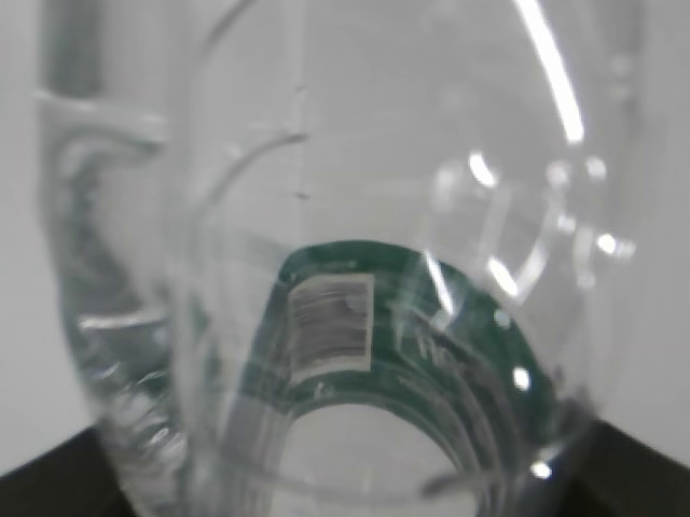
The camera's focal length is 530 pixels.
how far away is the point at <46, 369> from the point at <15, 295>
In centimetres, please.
7.0 centimetres
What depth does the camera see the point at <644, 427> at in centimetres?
25.0 centimetres
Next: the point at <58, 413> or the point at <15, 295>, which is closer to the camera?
the point at <15, 295>
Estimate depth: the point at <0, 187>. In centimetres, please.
30.4 centimetres
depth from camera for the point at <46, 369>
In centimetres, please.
36.7 centimetres
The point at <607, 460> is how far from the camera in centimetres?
7.1 centimetres
